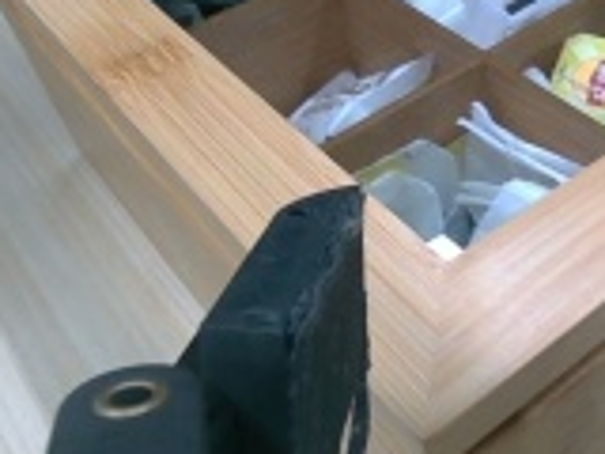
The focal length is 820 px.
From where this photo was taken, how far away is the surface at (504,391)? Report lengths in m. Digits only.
0.119
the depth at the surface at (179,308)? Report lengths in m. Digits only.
0.268
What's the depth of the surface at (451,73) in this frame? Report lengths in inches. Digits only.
7.6
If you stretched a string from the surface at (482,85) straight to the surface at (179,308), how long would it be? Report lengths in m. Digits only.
0.122
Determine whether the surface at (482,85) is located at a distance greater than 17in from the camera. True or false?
False
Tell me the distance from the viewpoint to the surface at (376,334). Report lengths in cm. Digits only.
12.9
